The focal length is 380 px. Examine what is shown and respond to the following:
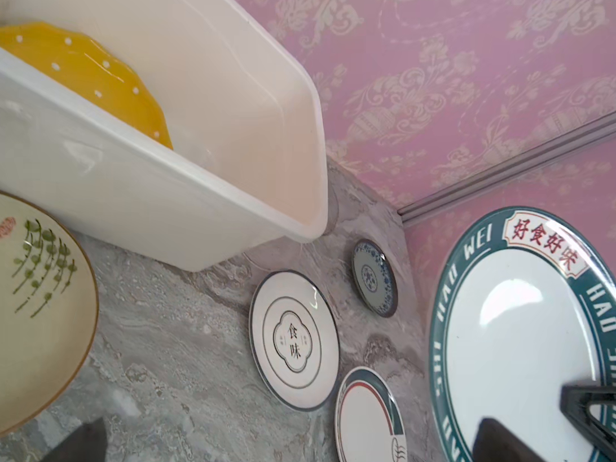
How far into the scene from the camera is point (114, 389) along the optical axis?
34.6 centimetres

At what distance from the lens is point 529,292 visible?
252 millimetres

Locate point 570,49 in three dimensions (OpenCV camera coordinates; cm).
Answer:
(44.9, -29.1, 67.0)

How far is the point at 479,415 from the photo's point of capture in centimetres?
21.4

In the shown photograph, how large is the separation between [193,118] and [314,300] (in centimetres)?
30.6

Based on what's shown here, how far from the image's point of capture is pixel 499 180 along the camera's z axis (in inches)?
35.96

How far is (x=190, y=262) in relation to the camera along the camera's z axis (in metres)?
0.42

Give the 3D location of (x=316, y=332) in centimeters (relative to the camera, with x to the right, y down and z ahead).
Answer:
(1.1, 14.4, 58.3)

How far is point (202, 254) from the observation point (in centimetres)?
39.7

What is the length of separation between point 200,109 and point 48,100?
266 mm

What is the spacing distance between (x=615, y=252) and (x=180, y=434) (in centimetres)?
80.7

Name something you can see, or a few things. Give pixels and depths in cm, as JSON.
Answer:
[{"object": "blue-patterned dish", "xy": [373, 278], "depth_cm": 77.5}]

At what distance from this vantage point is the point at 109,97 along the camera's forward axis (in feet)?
1.35

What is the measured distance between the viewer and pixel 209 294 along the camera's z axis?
46.3 cm

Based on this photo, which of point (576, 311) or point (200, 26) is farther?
point (200, 26)

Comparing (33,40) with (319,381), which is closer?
(33,40)

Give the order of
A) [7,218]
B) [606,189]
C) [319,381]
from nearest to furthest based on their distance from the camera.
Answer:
[7,218]
[319,381]
[606,189]

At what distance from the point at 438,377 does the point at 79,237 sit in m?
0.35
